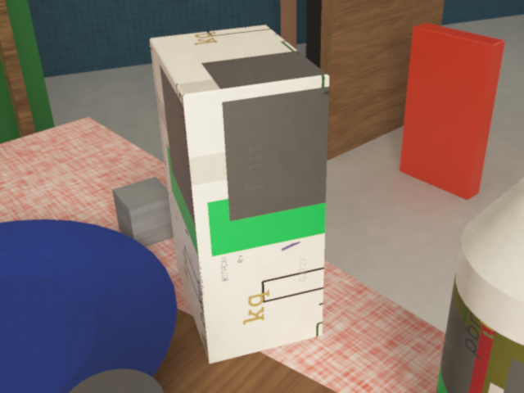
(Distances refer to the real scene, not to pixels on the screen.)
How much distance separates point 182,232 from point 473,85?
1.824 m

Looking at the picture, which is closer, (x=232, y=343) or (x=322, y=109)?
(x=322, y=109)

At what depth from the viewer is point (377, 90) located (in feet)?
8.186

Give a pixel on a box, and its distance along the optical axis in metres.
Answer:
(245, 184), 0.294 metres

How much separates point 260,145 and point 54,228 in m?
0.217

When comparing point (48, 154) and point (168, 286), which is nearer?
point (168, 286)

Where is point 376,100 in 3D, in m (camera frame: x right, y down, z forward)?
(0.463, -0.390, 2.512)

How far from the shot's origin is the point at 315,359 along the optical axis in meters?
0.345

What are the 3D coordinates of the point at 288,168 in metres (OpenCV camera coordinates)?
(0.013, -0.014, 0.297)

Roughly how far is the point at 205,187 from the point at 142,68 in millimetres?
3337

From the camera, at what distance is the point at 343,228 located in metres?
2.040

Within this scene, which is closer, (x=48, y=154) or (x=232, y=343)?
(x=232, y=343)

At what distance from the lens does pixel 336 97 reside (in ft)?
7.672

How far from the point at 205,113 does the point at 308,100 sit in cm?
4.8

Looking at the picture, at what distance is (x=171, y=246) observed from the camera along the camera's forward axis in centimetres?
44.2

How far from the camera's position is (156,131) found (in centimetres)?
274.2

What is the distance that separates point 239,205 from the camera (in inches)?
11.74

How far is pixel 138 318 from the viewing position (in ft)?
1.181
